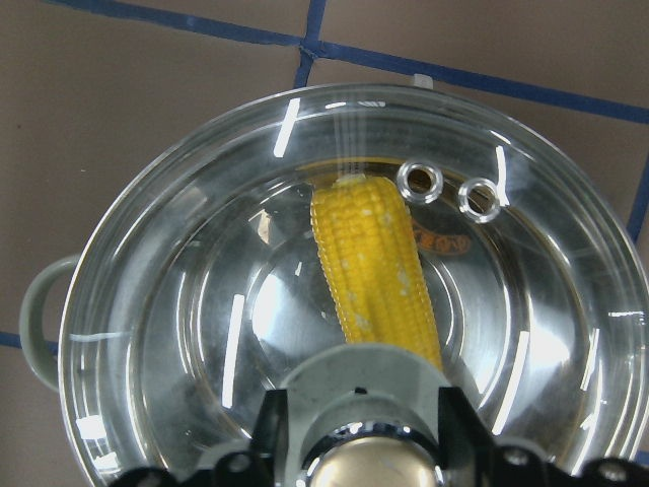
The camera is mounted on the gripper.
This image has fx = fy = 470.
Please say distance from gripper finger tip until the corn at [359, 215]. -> approx 10 centimeters
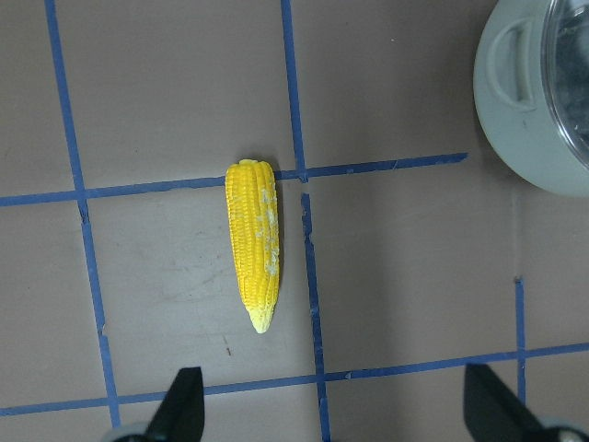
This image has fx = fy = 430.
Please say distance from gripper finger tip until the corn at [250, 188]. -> approx 29 centimeters
